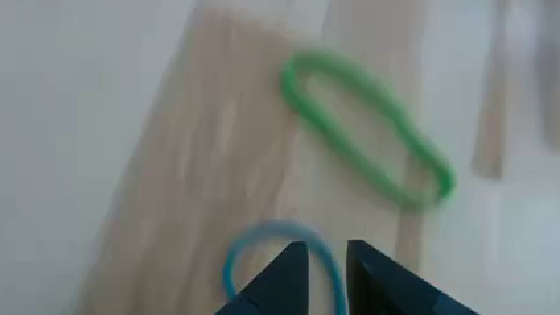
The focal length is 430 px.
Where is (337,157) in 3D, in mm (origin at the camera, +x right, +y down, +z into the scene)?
(21, 0, 160)

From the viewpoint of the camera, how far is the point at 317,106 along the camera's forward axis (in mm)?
165

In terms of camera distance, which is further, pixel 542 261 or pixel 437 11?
pixel 437 11

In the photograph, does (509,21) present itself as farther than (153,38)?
Yes

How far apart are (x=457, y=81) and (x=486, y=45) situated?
33 mm

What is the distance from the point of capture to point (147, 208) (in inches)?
5.20

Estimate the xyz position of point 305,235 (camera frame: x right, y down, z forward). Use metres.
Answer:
(0.009, 0.027, 0.145)

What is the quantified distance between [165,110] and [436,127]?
11.0 centimetres

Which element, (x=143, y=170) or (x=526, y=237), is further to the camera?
(x=526, y=237)

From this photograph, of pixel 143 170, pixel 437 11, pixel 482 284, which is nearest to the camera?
pixel 143 170

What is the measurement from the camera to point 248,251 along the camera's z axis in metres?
0.137

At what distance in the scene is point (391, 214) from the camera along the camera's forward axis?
0.158 meters

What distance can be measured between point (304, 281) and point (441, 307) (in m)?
0.025

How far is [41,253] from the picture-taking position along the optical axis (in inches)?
4.67

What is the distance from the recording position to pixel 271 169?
150mm

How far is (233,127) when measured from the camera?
15.1 centimetres

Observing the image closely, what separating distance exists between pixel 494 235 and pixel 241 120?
11.2 centimetres

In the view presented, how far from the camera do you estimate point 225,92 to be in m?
0.155

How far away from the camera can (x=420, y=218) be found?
0.530ft

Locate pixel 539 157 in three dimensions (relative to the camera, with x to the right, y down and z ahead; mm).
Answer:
(120, 0, 194)

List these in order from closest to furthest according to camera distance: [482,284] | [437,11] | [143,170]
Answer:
[143,170]
[482,284]
[437,11]

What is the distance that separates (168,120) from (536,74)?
0.601 feet

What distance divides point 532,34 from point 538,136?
0.062 metres
